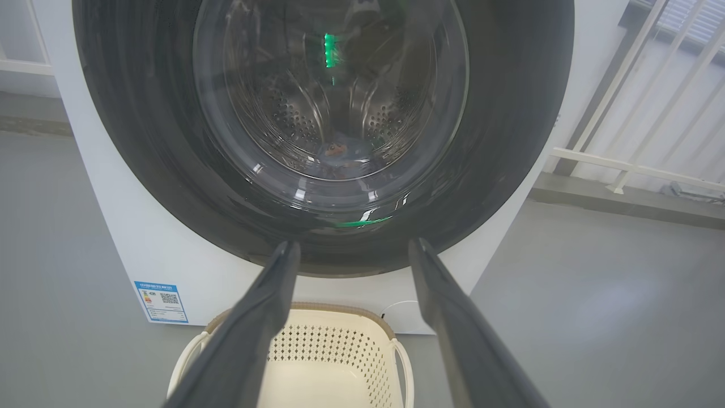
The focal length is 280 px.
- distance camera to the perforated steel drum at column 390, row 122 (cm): 34.5
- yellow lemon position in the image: Not in this picture
